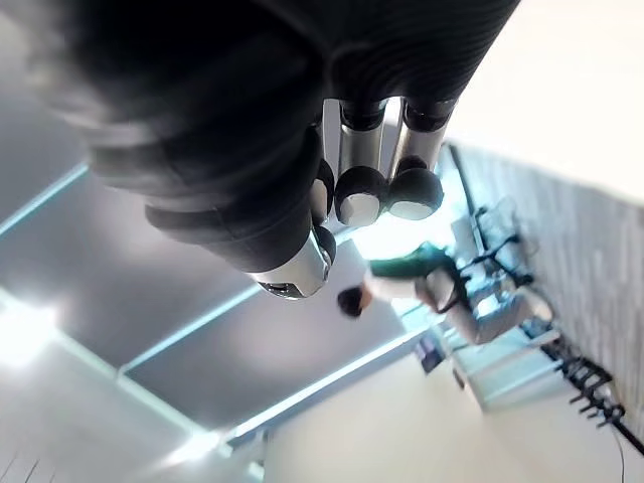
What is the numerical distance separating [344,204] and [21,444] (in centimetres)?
234.8

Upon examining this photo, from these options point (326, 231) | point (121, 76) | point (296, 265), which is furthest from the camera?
point (326, 231)

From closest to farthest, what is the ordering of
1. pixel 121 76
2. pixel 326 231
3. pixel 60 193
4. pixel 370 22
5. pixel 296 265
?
pixel 121 76, pixel 370 22, pixel 296 265, pixel 326 231, pixel 60 193

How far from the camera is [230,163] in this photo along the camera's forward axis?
0.054 meters

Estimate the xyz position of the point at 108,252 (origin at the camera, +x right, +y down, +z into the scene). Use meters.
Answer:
(-1.135, -0.008, 1.687)

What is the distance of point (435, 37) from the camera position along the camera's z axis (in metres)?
0.070

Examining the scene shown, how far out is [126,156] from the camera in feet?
0.166

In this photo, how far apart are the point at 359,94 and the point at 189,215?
0.058 m

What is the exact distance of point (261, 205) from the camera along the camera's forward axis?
6.4cm

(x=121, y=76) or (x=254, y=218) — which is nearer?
(x=121, y=76)

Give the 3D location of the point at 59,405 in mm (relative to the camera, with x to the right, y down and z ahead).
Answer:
(-1482, 885, 1768)

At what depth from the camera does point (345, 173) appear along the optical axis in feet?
0.428

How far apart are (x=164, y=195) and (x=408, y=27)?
0.205ft

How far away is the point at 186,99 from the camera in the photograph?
4.5cm

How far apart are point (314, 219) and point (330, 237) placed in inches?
0.67

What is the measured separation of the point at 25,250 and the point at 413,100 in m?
2.196

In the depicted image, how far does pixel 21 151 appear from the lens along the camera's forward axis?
56.05 inches

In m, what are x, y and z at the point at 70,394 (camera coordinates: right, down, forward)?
(-1.466, 0.855, 1.834)

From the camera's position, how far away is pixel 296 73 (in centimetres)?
5.6

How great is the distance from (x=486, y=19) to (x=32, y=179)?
79.83 inches

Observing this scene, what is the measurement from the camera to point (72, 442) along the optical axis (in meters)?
1.757

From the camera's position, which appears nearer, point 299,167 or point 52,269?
point 299,167
